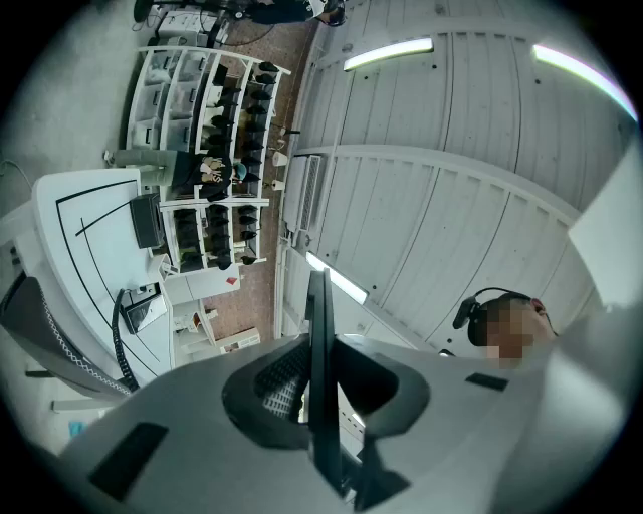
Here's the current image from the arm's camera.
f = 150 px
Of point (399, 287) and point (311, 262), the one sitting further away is point (311, 262).
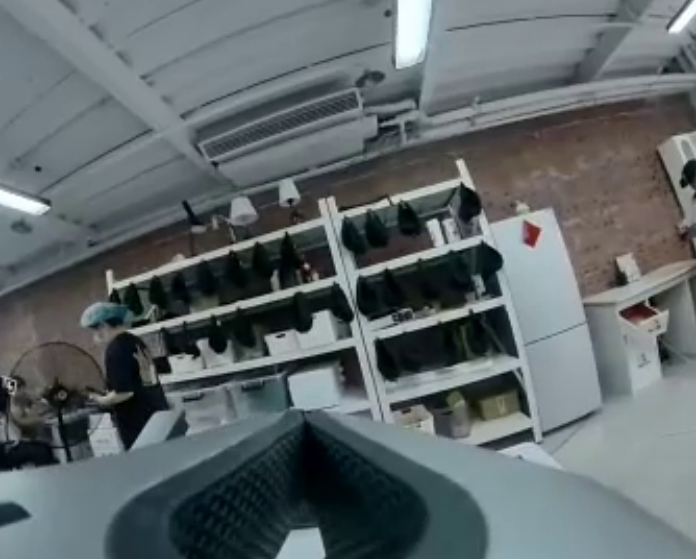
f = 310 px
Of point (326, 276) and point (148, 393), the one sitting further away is point (326, 276).
